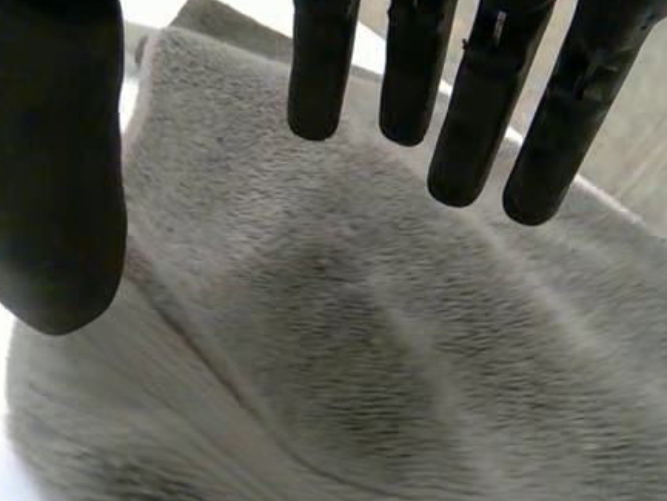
The distance between the camera and the spot at pixel (x=664, y=48) comes out to 64.0cm.
The image puts the spot at pixel (x=613, y=199) at a depth of 68.2cm.
In this image, the depth of the spot at pixel (x=649, y=216) is roughly 65.9cm.
The camera sees the spot at pixel (x=656, y=204) at a depth of 65.3cm.
